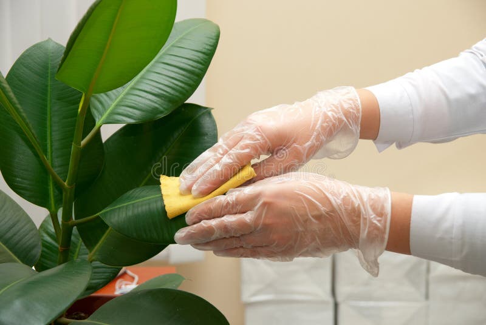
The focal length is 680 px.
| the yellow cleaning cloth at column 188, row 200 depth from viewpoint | 653 millimetres |
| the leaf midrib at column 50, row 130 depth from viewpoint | 664 millimetres |
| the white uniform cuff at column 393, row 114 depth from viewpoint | 789 millimetres |
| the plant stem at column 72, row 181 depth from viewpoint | 630 millimetres |
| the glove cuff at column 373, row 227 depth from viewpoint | 703 millimetres |
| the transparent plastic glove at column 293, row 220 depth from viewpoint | 705 millimetres |
